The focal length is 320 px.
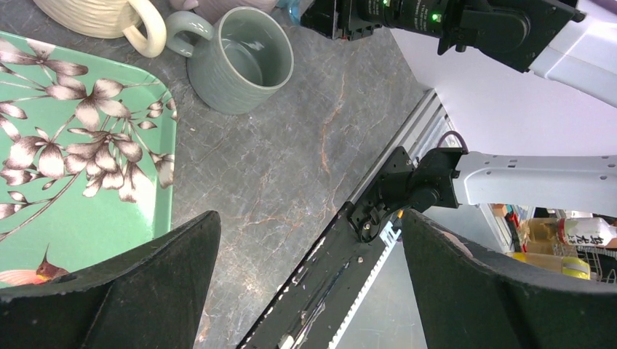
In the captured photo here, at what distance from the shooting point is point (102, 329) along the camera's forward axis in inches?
2.56

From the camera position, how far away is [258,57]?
1.323 feet

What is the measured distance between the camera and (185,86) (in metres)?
0.36

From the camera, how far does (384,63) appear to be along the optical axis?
0.61 m

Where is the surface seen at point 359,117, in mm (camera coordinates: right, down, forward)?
(80, -101, 547)

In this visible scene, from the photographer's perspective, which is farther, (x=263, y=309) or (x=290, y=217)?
(x=290, y=217)

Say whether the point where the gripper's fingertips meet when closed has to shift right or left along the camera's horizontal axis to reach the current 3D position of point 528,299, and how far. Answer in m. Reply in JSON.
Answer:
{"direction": "right", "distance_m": 0.044}

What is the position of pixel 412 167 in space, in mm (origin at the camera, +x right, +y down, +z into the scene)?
(192, -16, 614)

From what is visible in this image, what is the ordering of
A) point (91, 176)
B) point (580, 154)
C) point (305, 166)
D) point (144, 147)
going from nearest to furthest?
point (91, 176), point (144, 147), point (305, 166), point (580, 154)

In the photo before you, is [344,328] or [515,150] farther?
[515,150]

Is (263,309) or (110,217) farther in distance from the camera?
(263,309)

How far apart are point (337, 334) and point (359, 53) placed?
47.0cm

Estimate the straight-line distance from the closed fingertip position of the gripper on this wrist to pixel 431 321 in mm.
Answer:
67

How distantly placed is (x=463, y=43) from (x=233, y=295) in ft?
1.20

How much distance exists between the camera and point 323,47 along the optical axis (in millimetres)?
512

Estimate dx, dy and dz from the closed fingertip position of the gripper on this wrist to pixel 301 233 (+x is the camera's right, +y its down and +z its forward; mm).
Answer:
(-15, 62, 294)

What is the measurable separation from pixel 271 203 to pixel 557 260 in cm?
77.7

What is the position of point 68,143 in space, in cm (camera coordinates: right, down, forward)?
(-22.6, -2.9, 28.7)

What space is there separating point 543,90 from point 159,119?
651 mm

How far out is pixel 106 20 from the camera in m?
0.29

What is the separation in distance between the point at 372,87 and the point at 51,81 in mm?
464

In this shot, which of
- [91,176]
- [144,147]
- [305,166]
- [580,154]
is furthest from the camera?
[580,154]

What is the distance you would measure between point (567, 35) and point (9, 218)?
48.5cm

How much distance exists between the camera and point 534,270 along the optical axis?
0.08 metres

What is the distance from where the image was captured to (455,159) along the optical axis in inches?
17.58

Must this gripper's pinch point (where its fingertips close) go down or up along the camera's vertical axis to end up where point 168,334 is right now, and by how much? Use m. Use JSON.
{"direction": "down", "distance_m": 0.030}

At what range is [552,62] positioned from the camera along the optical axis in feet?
0.90
